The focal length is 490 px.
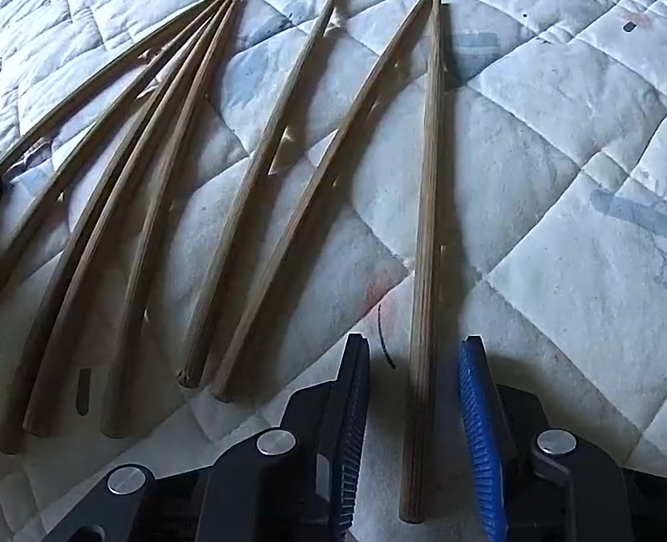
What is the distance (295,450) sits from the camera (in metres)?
0.078

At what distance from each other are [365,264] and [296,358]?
0.037m

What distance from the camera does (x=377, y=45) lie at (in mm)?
219

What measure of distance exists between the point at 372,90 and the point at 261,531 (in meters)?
0.175

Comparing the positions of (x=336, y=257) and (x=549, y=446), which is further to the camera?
(x=336, y=257)

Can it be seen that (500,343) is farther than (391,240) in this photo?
No

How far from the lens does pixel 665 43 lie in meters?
0.203

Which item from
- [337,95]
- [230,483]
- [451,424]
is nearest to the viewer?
[230,483]

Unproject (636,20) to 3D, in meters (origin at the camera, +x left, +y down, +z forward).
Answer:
(-0.171, -0.144, 0.218)

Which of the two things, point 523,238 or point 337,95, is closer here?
point 523,238

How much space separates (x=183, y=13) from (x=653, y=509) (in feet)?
0.995

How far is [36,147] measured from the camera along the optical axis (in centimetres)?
21.0

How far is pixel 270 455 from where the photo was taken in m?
0.076

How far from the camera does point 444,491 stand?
0.368 ft

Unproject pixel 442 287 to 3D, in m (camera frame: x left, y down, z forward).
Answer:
(-0.032, 0.005, 0.144)

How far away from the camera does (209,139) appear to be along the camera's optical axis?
192mm

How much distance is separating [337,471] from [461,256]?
91 mm

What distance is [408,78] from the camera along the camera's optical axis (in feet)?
0.658

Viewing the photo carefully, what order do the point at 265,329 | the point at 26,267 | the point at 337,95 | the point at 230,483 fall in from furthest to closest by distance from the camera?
the point at 337,95, the point at 26,267, the point at 265,329, the point at 230,483

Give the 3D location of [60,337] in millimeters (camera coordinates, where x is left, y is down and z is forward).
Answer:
(90, 23, 143)

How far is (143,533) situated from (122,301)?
10.3 cm

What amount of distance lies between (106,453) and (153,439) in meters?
0.016

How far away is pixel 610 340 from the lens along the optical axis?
4.96 inches
